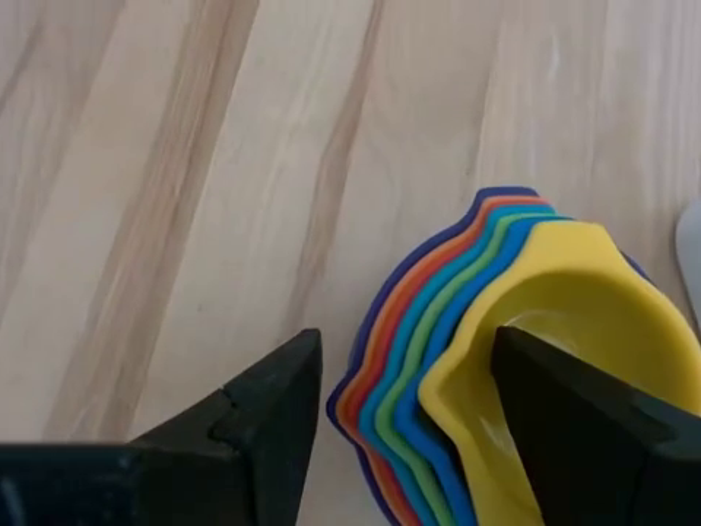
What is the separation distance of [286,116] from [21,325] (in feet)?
0.308

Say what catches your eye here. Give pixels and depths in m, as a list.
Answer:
- stacked rims [381,402]: 0.102 m
- measuring cups [596,319]: 0.109 m

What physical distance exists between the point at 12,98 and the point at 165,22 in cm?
4.9

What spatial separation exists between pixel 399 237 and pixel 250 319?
1.95 inches

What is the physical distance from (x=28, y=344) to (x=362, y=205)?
0.099 meters

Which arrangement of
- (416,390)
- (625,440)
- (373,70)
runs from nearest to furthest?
(625,440)
(416,390)
(373,70)

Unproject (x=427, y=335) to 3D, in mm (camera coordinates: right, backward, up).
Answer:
(17, -102, -16)

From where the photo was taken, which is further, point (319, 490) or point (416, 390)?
point (319, 490)

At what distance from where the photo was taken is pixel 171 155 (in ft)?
0.453

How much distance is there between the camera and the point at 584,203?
14.9 cm

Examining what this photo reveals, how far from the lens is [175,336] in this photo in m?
0.131

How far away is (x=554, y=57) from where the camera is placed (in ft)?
0.510

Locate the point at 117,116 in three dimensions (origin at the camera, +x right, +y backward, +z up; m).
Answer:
(-0.068, -0.138, 0.043)

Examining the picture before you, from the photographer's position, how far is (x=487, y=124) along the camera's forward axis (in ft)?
0.490

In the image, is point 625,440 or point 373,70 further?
point 373,70

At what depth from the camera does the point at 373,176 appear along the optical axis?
0.143 metres

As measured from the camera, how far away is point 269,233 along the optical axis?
138 millimetres

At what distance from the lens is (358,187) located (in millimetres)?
142
